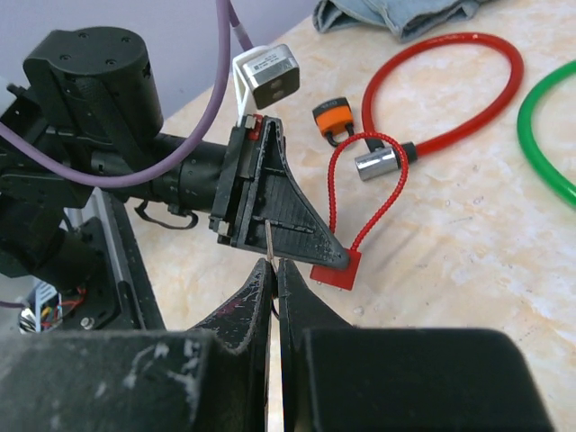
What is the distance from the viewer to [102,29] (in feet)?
0.739

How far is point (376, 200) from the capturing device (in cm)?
35.4

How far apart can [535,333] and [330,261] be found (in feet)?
0.485

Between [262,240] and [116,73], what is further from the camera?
[262,240]

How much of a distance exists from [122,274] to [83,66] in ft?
0.964

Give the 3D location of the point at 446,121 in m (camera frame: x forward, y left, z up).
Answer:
(0.380, -0.172, 0.106)

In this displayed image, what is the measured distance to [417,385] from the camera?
0.102ft

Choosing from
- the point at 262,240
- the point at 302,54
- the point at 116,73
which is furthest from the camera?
the point at 302,54

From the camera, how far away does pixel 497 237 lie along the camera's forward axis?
287 millimetres

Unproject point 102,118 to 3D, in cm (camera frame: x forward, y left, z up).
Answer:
(22.1, 11.7, 6.3)

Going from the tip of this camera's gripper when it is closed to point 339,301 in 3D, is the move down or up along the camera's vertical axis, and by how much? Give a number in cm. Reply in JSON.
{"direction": "down", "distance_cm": 5.2}

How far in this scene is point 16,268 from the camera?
366 millimetres

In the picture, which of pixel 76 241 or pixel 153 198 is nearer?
pixel 153 198

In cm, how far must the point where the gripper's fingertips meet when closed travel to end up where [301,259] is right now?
11.1

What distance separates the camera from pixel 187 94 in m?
0.696

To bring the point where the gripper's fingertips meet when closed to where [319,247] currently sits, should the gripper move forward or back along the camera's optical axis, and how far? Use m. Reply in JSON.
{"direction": "forward", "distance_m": 0.114}

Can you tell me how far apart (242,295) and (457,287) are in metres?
0.230

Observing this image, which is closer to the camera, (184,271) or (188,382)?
(188,382)

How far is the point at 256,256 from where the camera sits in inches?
14.67

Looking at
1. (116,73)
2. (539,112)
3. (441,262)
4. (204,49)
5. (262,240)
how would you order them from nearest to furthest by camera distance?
(116,73), (262,240), (441,262), (539,112), (204,49)

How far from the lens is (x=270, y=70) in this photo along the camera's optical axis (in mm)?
266

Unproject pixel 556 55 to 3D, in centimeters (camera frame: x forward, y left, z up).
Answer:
(37.5, -28.9, 17.6)

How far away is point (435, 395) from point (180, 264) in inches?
15.95

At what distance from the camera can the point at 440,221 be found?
1.032ft

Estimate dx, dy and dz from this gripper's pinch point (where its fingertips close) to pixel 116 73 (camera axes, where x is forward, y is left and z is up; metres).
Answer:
(0.054, 0.096, 0.105)

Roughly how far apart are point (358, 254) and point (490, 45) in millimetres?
335

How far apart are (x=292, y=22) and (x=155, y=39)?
0.906 feet
